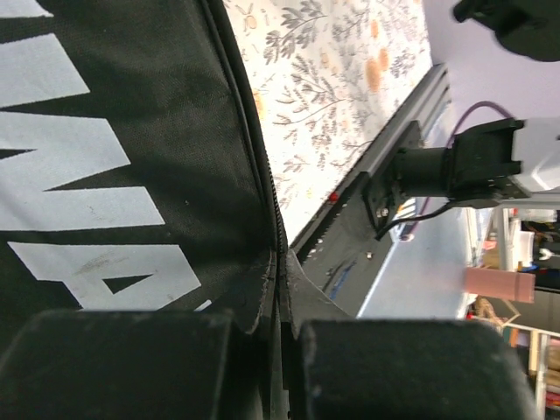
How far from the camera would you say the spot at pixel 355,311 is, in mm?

About 385 mm.

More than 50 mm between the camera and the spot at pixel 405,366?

No.

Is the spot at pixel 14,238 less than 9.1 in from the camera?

Yes.

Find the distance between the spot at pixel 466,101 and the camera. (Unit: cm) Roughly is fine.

About 66 cm.

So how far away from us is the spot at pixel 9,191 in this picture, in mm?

About 146 mm.

